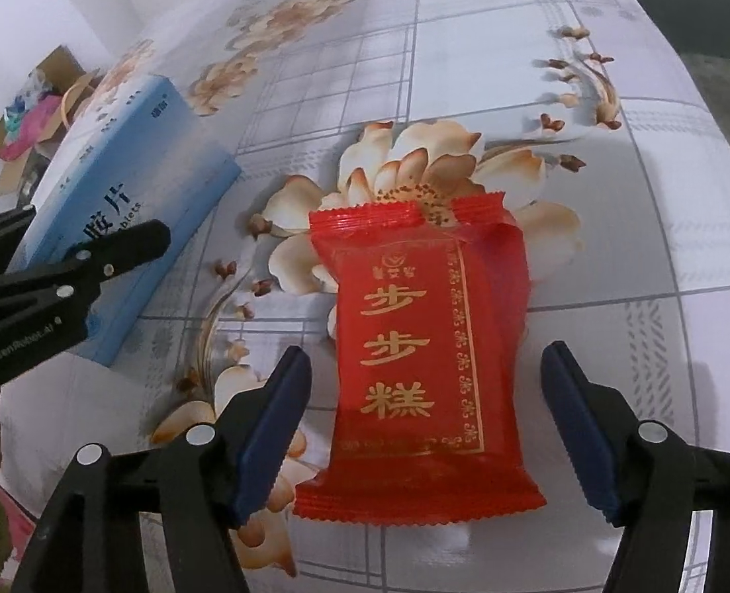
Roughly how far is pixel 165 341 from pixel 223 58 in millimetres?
241

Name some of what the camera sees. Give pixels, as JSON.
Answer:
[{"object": "red snack packet", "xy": [427, 347]}]

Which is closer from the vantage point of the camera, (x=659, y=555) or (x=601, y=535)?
(x=659, y=555)

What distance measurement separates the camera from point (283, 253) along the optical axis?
172mm

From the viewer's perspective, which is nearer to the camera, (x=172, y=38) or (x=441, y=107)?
(x=441, y=107)

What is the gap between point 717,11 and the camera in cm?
49.4

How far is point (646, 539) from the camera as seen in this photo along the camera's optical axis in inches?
1.75

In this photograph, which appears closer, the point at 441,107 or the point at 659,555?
the point at 659,555

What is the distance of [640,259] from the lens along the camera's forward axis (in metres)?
0.113

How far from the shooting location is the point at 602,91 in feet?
0.470

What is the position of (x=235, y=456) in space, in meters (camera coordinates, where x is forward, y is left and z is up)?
(0.077, 0.027, -0.033)

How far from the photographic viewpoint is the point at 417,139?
6.67 inches

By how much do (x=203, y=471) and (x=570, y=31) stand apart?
9.62 inches

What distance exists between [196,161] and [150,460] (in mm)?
149

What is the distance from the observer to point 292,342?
153 millimetres

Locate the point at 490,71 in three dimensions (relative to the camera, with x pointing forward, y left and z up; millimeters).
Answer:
(171, -59, 109)

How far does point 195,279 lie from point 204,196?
43 millimetres

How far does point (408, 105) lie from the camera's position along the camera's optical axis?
181 millimetres
